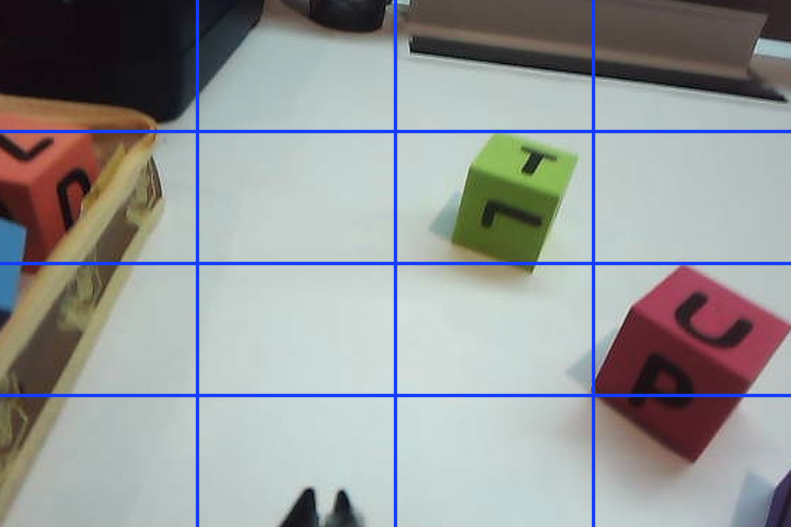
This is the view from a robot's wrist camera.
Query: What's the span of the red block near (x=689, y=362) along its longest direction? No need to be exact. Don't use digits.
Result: Seven centimetres
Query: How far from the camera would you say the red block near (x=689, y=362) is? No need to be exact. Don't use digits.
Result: Twenty-six centimetres
